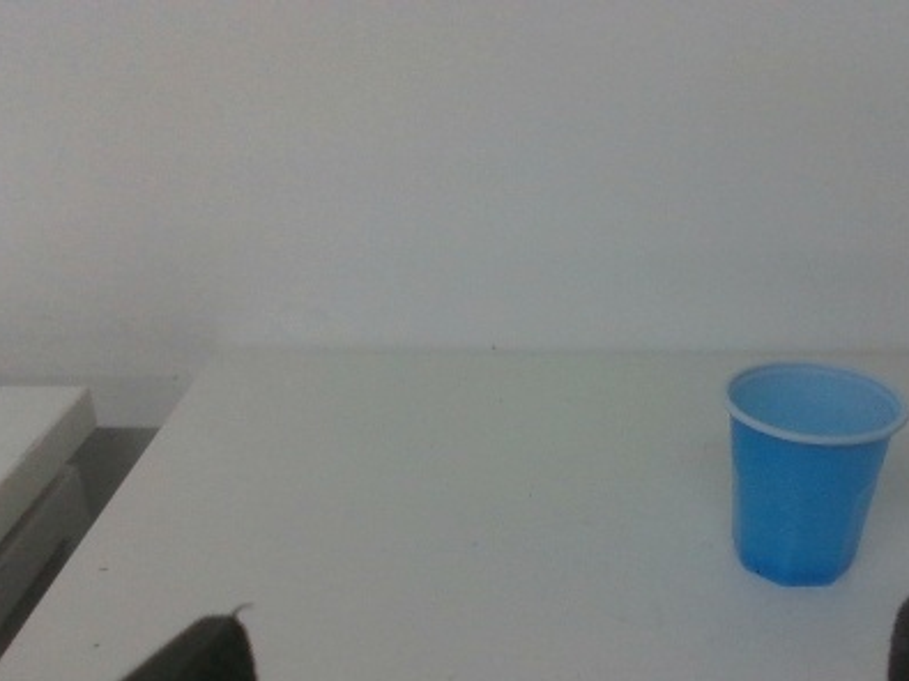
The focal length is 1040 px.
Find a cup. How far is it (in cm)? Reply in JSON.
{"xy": [813, 470], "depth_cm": 39.5}
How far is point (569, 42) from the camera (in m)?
0.564
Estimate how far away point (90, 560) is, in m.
0.445
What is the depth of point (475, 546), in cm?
45.3
